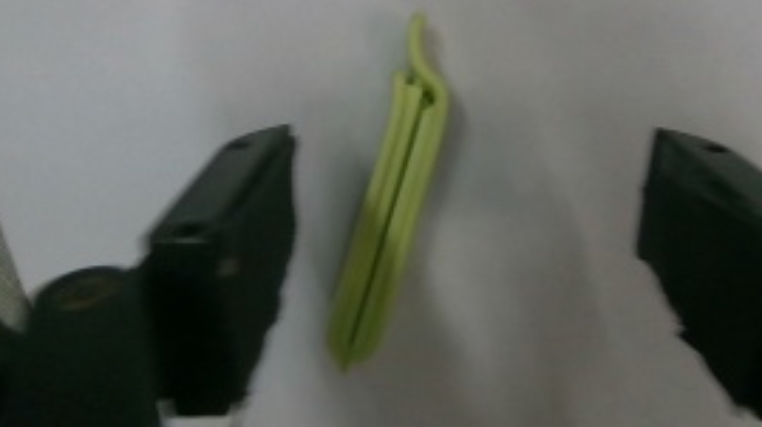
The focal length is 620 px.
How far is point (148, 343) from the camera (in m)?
0.059
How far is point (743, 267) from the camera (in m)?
0.072
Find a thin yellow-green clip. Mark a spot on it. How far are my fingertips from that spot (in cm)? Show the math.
Where the fingertips would meet: pixel (455, 173), depth ≈ 11.2 cm
Thin yellow-green clip: pixel (381, 244), depth ≈ 11.3 cm
Ahead = object depth - fingertip depth = 11.3 - 11.2 = 0.1 cm
Right of the fingertips ≈ -1.4 cm
Down from the fingertips ≈ 1.3 cm
Total distance = √(ahead² + right² + down²) = √(0.1² + (-1.4)² + 1.3²) = 1.9 cm
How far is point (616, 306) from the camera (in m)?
0.127
